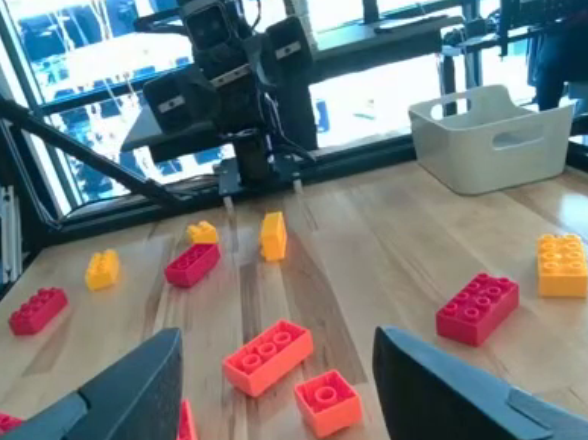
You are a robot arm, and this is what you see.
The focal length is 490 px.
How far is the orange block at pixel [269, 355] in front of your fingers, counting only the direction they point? 21.8 cm in the pointing direction.
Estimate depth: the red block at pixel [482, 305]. Close to 35.7 cm.
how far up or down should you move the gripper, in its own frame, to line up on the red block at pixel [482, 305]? Go 9.8 cm down.
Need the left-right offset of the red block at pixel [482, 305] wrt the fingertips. About 16.7 cm right, I think.
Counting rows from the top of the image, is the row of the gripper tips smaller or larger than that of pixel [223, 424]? The row number is smaller for the gripper tips.
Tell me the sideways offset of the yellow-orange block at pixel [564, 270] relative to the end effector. Just about 23.7 cm right.
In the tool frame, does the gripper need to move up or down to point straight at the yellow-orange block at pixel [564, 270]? Move down.
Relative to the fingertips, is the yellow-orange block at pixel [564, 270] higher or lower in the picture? In the picture, the yellow-orange block at pixel [564, 270] appears higher than the fingertips.
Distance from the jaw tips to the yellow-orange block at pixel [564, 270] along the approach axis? 25.0 cm from the fingertips.
